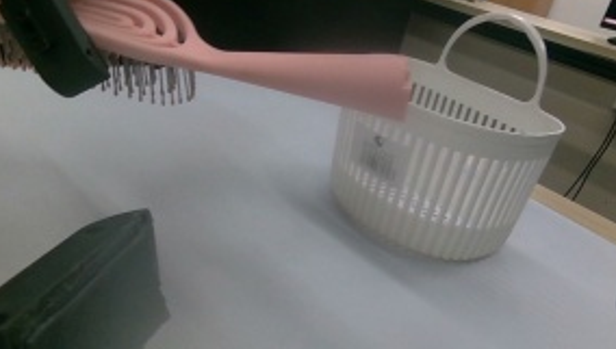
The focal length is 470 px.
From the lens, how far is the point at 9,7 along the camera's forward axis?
184 mm

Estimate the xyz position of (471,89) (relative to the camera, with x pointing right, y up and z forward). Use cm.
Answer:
(13.1, 6.7, 36.8)

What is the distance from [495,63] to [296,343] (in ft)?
4.942

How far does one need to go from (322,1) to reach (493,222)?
1173 mm

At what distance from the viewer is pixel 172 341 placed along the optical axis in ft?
0.730

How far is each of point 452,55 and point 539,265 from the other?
1438mm

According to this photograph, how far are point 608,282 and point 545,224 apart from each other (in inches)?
3.04

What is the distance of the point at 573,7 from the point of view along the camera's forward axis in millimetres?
3540

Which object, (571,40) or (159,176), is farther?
(571,40)

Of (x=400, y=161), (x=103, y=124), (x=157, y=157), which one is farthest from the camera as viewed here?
(x=103, y=124)

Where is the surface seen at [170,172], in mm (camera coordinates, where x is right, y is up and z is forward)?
(-102, 1, 360)

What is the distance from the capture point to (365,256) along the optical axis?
0.306 meters

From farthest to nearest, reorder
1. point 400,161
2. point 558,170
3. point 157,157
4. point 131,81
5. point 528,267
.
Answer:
point 558,170 > point 157,157 > point 528,267 > point 400,161 > point 131,81

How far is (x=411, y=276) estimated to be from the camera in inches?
11.61

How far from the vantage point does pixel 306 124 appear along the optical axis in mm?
497

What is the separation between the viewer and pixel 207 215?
318 mm

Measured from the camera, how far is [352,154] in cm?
32.9

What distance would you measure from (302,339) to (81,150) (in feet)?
0.767

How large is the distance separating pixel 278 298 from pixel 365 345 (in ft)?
0.178

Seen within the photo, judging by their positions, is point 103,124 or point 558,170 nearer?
point 103,124

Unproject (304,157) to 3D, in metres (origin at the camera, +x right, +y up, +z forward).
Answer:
(-0.002, 0.015, 0.425)

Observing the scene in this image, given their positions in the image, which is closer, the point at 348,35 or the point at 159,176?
the point at 159,176

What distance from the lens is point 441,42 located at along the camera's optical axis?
159.4 centimetres
